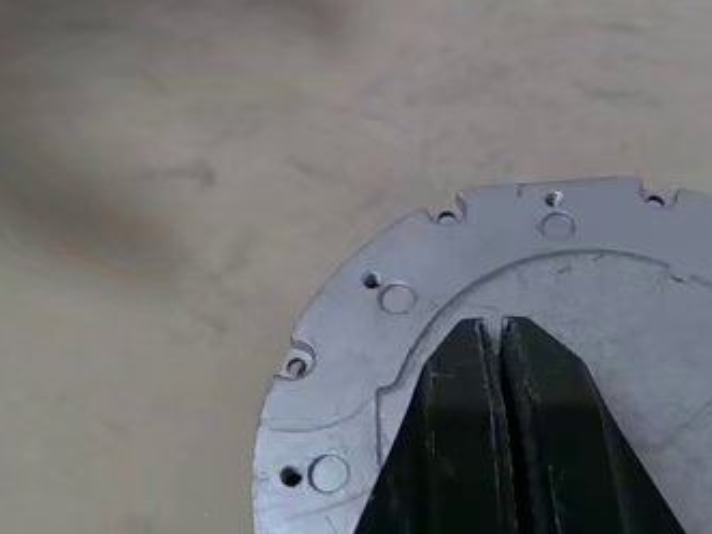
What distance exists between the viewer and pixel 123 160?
0.189m

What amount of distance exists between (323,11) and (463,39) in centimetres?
3.6

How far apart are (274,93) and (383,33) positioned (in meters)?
0.032

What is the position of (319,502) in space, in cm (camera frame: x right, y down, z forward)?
(-0.4, 2.7, 10.0)

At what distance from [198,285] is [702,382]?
101mm

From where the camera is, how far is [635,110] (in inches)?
7.35

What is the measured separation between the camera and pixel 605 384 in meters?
0.102

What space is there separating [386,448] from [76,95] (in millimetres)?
134

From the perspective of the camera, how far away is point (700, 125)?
183mm

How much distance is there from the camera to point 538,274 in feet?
0.365

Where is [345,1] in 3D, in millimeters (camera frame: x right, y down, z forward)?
(-3, -67, 213)

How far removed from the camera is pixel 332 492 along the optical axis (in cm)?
10.0

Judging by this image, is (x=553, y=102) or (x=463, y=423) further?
(x=553, y=102)

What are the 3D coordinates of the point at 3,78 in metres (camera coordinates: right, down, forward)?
(-0.083, -0.045, 0.204)

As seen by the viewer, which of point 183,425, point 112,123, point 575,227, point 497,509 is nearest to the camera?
point 497,509

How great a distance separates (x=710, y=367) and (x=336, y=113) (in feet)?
0.371

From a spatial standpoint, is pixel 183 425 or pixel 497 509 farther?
pixel 183 425

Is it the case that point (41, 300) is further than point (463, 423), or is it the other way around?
point (41, 300)

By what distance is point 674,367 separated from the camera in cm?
10.2

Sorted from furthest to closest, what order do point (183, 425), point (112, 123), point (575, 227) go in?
point (112, 123) → point (183, 425) → point (575, 227)

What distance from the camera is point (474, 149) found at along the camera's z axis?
185 millimetres

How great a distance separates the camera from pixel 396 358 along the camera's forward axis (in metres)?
0.108
